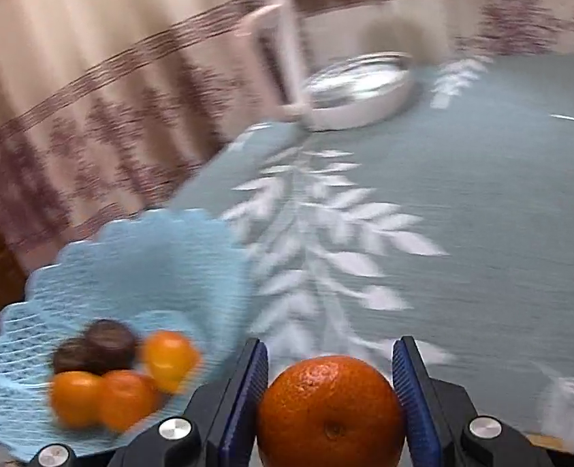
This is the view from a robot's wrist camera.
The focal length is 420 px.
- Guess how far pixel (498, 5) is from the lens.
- approx. 46.2 cm
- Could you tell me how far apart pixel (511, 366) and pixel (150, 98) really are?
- approx. 83.0 cm
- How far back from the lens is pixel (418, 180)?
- approx. 33.1 cm
